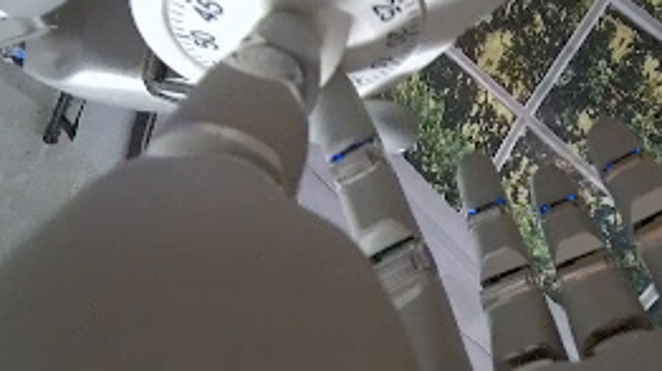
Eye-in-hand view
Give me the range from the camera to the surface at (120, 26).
24.5 centimetres

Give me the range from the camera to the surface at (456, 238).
63.3 centimetres

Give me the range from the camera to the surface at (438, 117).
63.6 centimetres

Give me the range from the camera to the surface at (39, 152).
127.6 centimetres

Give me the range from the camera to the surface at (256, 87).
10.5 centimetres

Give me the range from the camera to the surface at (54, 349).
5.4 centimetres

